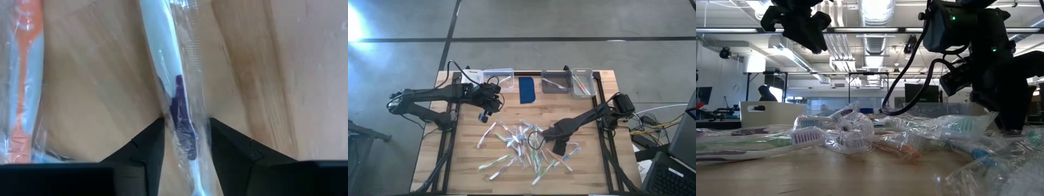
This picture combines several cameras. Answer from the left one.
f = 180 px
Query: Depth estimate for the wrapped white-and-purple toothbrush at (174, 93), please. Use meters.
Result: around 0.090 meters
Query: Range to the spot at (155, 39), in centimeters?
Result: around 7.8 centimeters
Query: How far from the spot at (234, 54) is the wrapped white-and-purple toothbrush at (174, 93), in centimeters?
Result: around 3.5 centimeters
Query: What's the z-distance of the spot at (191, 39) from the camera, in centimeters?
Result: around 7.8 centimeters
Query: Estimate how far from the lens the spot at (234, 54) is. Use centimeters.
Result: around 8.4 centimeters
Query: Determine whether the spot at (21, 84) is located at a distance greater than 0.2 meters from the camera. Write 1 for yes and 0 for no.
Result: 0
